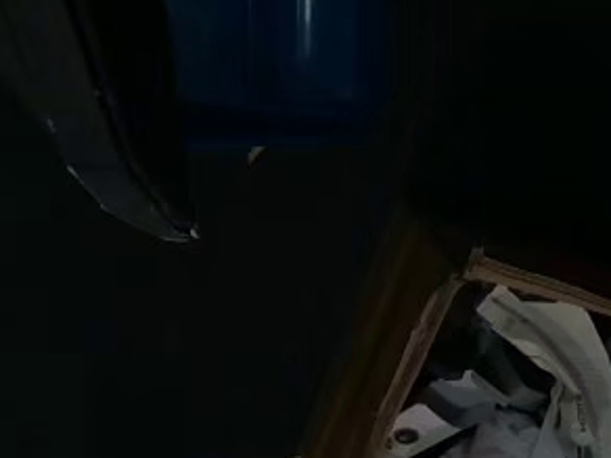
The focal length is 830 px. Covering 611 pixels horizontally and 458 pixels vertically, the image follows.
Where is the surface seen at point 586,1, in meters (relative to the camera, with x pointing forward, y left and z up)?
(0.652, -0.217, 0.174)

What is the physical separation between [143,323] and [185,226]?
61.6 centimetres

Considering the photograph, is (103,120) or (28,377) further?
(28,377)

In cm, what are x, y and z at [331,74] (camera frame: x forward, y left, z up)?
(64.6, -2.1, 11.4)

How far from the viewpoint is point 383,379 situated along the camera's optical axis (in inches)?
23.63

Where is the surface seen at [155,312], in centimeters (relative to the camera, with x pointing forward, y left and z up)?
(69.9, 12.4, -7.1)

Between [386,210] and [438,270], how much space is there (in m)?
0.13

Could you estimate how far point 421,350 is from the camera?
560mm

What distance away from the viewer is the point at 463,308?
670 mm

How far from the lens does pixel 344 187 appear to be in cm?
67.9

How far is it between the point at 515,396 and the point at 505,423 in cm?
2.4

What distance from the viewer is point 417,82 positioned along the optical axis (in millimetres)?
656

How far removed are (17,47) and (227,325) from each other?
646 millimetres

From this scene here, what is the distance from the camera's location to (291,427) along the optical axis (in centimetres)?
76.0

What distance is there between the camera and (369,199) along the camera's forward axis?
0.69 meters

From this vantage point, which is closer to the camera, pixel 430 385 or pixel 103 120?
pixel 103 120

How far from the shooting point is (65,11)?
7.3 centimetres

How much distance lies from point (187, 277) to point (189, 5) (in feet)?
0.69

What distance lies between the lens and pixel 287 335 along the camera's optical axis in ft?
2.37

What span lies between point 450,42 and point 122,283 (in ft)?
1.05

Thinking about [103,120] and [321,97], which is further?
[321,97]
